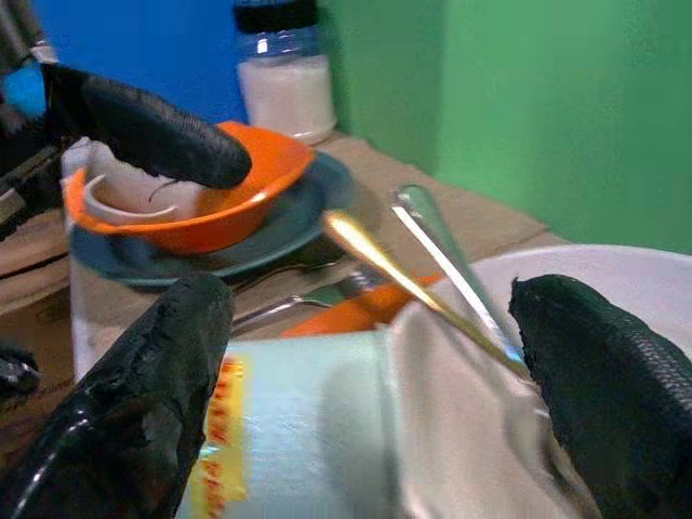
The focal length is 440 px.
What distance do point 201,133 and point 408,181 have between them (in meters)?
0.31

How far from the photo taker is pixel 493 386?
7.41 inches

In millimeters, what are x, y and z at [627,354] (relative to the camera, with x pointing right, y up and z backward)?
(44, -15, -67)

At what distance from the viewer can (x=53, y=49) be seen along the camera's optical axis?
0.47 meters

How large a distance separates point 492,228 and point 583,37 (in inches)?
5.41

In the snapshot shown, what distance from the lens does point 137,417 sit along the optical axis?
6.1cm

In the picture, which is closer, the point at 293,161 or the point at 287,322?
the point at 287,322

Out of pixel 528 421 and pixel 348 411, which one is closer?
pixel 348 411

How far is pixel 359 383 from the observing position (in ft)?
0.47

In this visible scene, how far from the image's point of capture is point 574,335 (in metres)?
0.08

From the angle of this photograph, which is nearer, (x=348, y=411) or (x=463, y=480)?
(x=348, y=411)

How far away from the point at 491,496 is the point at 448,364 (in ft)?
0.17

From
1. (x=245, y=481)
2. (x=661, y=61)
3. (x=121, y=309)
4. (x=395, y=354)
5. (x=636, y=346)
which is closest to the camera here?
(x=636, y=346)

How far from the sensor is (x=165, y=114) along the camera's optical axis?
0.423 feet

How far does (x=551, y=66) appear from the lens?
0.900 ft

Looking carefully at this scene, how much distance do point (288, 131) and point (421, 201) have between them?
32.7cm

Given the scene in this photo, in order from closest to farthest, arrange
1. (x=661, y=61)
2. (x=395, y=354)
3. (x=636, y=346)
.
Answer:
(x=636, y=346) → (x=395, y=354) → (x=661, y=61)

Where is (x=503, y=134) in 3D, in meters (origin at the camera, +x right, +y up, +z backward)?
(0.119, 0.093, -0.328)

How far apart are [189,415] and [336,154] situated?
0.44 m

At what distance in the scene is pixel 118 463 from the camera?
0.06 m

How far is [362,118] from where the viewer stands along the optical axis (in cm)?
49.2

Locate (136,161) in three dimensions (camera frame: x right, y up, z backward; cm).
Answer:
(-7.0, 3.2, -14.5)

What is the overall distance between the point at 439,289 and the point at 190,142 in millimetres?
121
